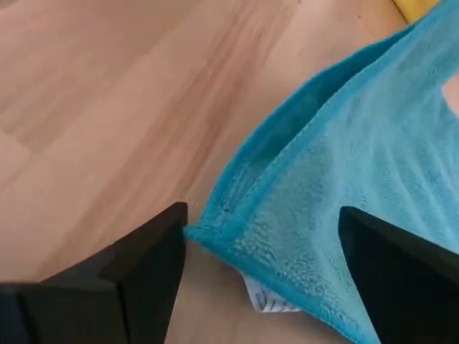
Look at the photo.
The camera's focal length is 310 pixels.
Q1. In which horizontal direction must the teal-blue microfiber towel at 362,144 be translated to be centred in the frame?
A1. Left

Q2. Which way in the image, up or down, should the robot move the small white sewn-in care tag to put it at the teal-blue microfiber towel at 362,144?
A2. Up

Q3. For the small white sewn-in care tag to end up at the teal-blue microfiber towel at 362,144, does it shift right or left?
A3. Right

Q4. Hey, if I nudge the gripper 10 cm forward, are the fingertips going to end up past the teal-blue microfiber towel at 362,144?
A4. Yes

